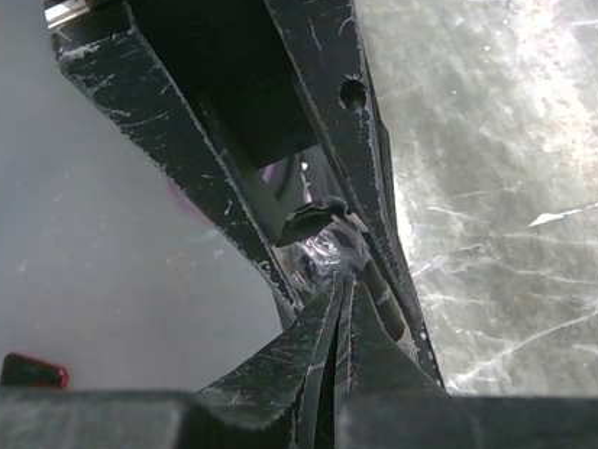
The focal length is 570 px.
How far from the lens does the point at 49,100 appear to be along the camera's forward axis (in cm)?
61.4

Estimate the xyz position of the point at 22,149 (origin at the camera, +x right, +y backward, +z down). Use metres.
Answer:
(-0.285, -0.622, -0.078)

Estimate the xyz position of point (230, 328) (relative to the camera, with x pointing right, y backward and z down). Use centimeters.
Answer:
(-5.9, -51.2, 9.1)

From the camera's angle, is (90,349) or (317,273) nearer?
(317,273)

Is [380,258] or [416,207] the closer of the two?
[380,258]

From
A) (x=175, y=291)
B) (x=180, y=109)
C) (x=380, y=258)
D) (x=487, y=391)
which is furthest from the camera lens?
(x=175, y=291)

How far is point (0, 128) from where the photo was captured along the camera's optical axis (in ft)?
2.087

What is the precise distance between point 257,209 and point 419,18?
0.372 metres

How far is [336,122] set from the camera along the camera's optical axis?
158 mm

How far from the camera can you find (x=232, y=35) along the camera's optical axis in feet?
0.519

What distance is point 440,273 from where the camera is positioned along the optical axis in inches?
17.77

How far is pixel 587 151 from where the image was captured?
0.417 meters

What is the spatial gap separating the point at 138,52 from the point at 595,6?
0.417 m

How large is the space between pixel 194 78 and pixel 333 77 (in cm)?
4.3

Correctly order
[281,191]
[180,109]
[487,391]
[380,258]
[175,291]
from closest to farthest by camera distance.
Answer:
[180,109] < [380,258] < [487,391] < [281,191] < [175,291]

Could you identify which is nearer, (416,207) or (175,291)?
(416,207)

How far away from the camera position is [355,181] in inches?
6.48

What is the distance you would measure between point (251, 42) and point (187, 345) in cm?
40.7

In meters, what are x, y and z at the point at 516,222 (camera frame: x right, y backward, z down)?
(0.171, -0.433, -0.002)

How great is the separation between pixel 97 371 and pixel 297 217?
0.458 m

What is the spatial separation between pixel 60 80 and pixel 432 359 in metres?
0.465

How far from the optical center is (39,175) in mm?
610

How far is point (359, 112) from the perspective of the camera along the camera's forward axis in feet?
0.516
